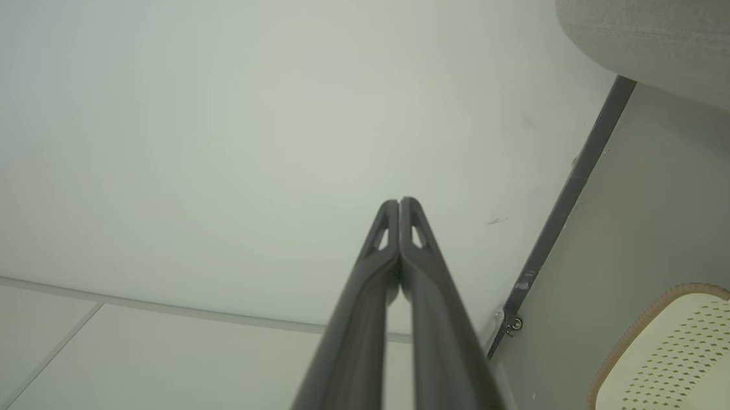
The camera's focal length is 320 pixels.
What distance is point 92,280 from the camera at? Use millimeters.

1034 millimeters.

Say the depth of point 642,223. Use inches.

It's about 23.1 inches away.

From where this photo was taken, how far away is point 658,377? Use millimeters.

I'd estimate 430 millimeters.

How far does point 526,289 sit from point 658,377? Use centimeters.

That's roughly 52.2 centimeters.

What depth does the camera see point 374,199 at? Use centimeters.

80.9 centimeters or so.

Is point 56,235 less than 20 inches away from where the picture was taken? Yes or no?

no

